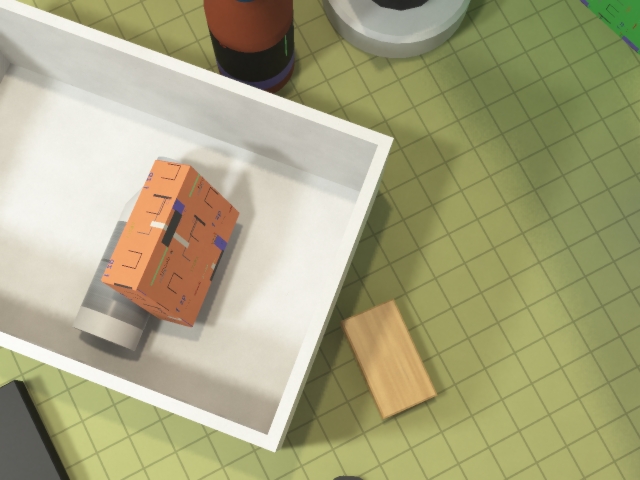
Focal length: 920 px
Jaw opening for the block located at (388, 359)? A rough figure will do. 4 centimetres
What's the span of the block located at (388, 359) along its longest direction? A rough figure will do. 7 centimetres
